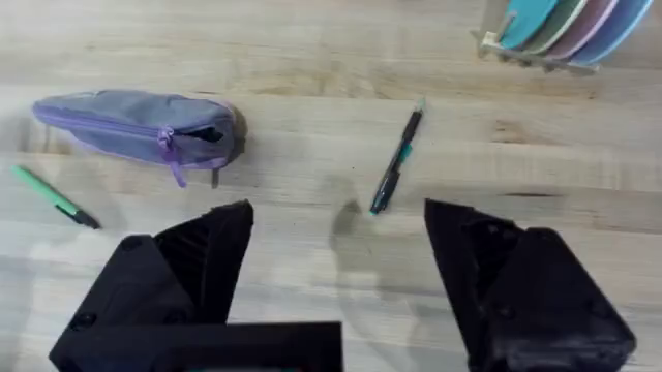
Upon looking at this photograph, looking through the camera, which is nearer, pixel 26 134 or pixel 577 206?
pixel 577 206

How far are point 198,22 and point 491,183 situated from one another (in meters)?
0.42

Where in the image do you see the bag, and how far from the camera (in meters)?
(136, 126), 0.383 meters

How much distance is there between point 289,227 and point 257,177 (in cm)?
7.4

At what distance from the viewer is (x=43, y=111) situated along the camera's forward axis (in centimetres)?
40.0

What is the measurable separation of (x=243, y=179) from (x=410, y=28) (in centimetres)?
27.3

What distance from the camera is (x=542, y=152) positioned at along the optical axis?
0.43 m

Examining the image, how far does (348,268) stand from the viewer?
17.32 inches

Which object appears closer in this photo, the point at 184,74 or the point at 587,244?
the point at 587,244

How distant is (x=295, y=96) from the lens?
466 mm

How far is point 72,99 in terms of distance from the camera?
0.41 meters

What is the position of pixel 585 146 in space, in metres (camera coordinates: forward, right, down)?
(0.422, 0.279, -0.039)

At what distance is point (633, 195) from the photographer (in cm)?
41.2

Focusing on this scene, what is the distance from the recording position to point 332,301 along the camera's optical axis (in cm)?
43.8

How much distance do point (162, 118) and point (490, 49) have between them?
1.218 ft

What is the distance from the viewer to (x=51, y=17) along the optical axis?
0.52 meters

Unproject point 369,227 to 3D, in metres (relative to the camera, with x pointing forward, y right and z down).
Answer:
(0.441, 0.040, 0.055)
